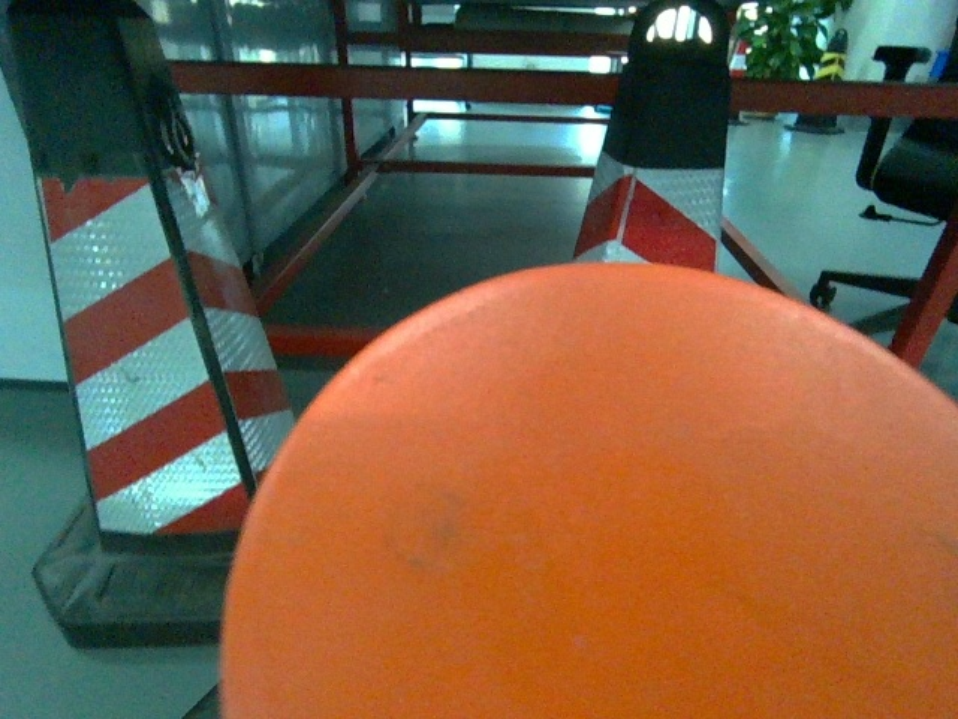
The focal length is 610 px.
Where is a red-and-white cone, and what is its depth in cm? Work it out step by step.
Position in the image: (653, 210)
Endpoints: (609, 127), (725, 137)
Apparent size = √((725 − 609)² + (137 − 127)²) = 116 px
Real size ≈ 11.5 cm
Depth = focal length × real size ÷ apparent size = 610 × 11.5 ÷ 116 = 60.5 cm
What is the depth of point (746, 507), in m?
0.073
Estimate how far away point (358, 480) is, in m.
0.077
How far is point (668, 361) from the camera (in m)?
0.083
